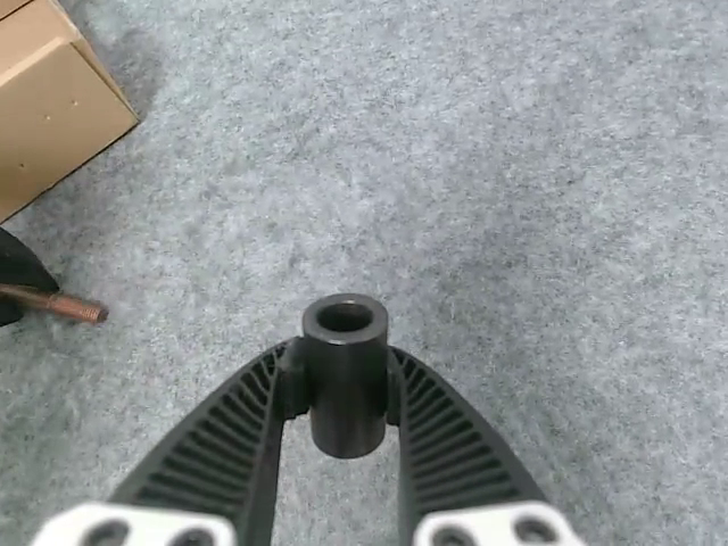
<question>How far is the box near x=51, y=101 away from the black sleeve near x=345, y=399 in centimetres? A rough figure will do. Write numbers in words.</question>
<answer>twenty-six centimetres</answer>
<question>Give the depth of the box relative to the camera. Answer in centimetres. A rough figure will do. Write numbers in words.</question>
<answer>twenty-eight centimetres</answer>
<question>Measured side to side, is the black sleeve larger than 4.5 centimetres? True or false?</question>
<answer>false</answer>
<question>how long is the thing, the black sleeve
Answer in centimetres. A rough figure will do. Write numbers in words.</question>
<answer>four centimetres</answer>
